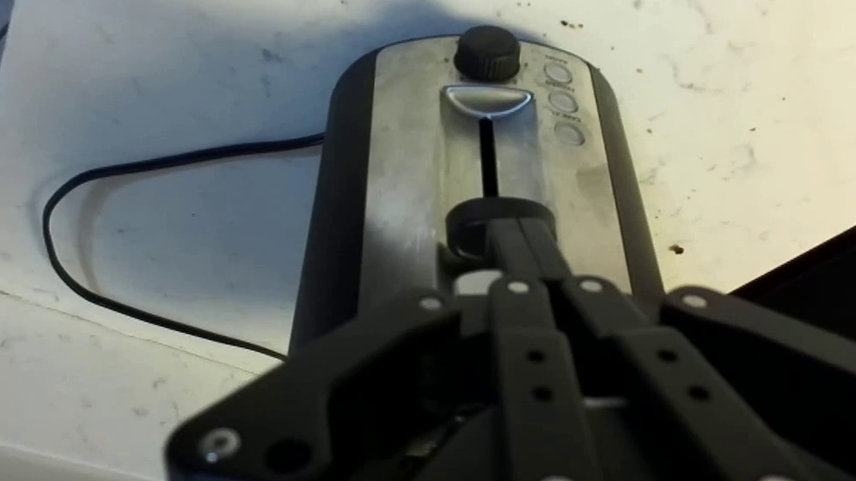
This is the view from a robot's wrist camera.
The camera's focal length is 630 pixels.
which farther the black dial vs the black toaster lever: the black dial
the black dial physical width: 1.1 inches
